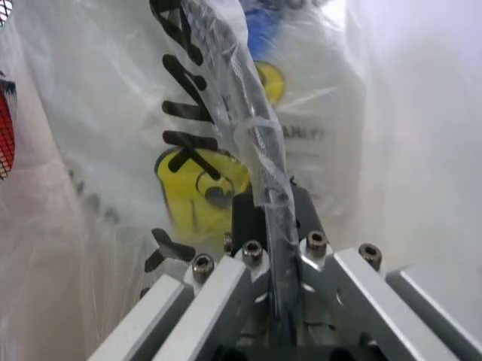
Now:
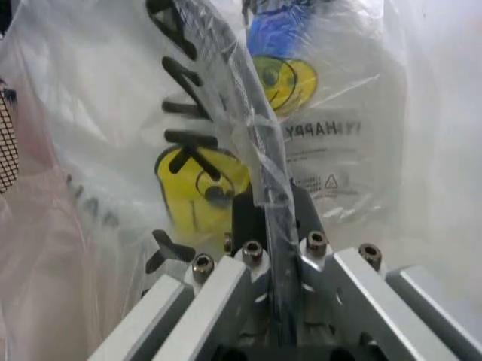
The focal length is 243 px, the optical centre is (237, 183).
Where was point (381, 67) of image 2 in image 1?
[343, 77]
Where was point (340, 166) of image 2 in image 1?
[304, 170]
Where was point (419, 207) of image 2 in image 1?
[376, 212]
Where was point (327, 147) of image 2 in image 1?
[292, 150]
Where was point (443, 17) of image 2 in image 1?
[397, 36]
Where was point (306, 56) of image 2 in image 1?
[274, 60]
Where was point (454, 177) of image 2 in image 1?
[406, 186]
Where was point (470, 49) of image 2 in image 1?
[420, 68]
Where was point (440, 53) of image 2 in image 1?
[395, 69]
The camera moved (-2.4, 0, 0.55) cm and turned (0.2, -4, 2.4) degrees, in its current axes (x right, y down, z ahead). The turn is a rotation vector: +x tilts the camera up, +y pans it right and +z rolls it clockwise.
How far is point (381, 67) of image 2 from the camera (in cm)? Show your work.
Match in image 1: (343, 77)
Lens distortion: small, but non-square pixels can throw off triangulation
Estimated depth ≈ 28.8 cm
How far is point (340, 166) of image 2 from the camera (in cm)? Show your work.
Match in image 1: (304, 170)
Lens distortion: small
Corrected for the turn = (304, 170) rotated by (-0.2, 4, -2.4) degrees = (322, 167)
Disparity in x = 322 - 340 = -18 px
Pixels from centre = 322 - 237 = 85 px
Depth = (focal length · move right - pixels from centre · move ahead) / disparity = (243 · (-2.4) - 85 · 0.55) / (-18) = (-583.2 - 46.75) / (-18) = -629.95 / (-18) = 35.0 cm
